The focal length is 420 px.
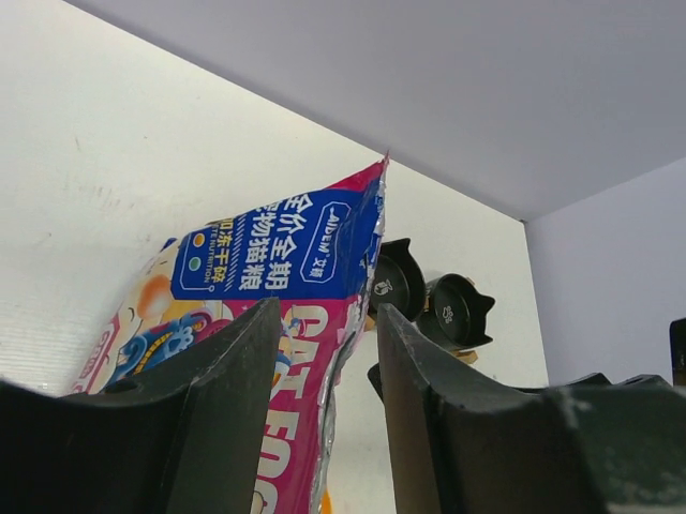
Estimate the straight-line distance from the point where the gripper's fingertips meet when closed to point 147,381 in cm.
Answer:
7.9

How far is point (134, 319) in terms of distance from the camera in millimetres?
341

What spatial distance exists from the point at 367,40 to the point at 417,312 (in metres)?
0.393

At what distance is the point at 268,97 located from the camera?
2.194ft

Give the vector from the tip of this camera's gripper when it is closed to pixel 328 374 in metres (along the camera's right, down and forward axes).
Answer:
(-0.002, 0.047, 0.092)

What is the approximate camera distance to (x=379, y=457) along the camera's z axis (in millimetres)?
582

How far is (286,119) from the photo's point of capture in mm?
678

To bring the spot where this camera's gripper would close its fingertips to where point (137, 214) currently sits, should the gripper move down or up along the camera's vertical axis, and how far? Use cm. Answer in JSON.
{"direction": "up", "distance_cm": 7.3}

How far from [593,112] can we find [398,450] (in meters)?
0.765

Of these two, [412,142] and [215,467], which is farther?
[412,142]

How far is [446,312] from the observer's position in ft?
2.359

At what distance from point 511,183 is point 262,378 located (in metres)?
0.877

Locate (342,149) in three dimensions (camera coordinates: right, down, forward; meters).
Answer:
(0.003, -0.195, 0.732)

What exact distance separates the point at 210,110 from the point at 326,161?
197 millimetres

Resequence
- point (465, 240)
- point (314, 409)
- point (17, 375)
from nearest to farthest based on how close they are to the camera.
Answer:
point (314, 409), point (17, 375), point (465, 240)

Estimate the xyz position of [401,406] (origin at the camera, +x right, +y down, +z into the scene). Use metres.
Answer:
(0.014, 0.032, 0.094)

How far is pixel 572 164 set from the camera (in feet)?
2.686

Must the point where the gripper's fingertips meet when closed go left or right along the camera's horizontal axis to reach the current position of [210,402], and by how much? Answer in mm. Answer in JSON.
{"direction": "left", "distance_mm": 20}

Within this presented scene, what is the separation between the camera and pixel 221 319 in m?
0.303

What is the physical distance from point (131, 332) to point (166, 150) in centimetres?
29.3

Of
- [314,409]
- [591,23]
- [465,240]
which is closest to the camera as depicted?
[314,409]

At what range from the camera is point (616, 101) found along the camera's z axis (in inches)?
25.81

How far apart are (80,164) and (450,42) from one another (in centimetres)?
48.9

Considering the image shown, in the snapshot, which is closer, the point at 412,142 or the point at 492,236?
the point at 412,142

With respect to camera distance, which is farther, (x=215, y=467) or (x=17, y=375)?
(x=17, y=375)

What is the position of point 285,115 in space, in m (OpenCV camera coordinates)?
(-0.089, -0.237, 0.679)

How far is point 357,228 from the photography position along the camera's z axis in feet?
0.911
